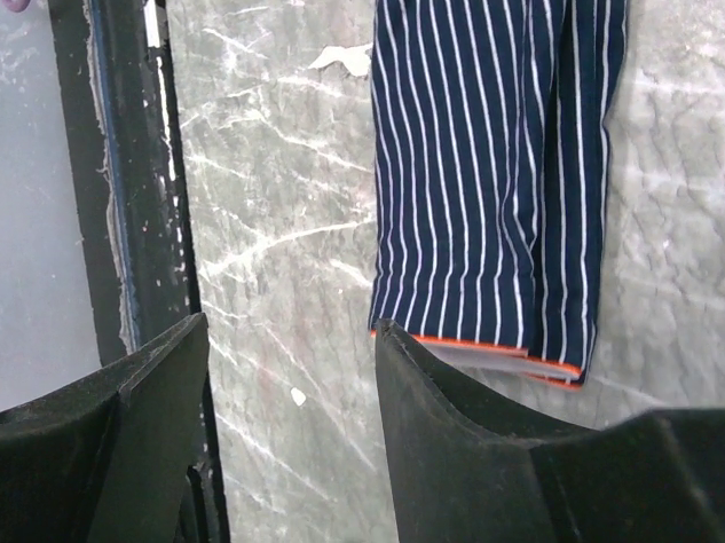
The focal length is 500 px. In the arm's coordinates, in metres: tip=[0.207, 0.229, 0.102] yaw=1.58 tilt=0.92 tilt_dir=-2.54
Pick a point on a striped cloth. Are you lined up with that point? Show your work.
Striped cloth: at (498, 64)
Going straight down, the gripper lands at: (396, 293)
Gap right in the image ≈ 0.034 m
Gap up in the image ≈ 0.087 m
Image right, in the arm's axes = (cos(yaw), sin(yaw)) = (cos(1.58), sin(1.58)) = (-0.009, 1.000)
Image up, in the arm's axes = (-sin(yaw), cos(yaw)) = (-1.000, -0.009)
Move = gap right * image right + gap up * image up = 0.034 * (-0.009, 1.000) + 0.087 * (-1.000, -0.009) = (-0.087, 0.033) m
Target = tip + move = (0.207, 0.229) + (-0.087, 0.033) = (0.120, 0.262) m
Length of the move = sqrt((-0.087)^2 + 0.033^2) = 0.093 m
Lined up (within 0.02 m)? 0.093 >= 0.02, so no
